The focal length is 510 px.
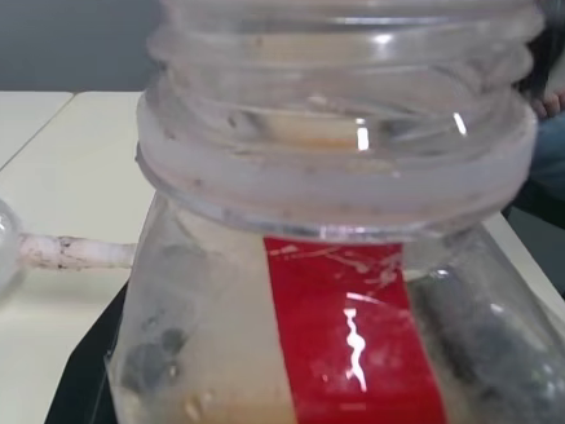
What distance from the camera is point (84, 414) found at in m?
0.06

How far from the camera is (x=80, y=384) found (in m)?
0.06

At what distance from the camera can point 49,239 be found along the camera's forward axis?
0.25 meters

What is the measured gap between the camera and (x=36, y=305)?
258 millimetres
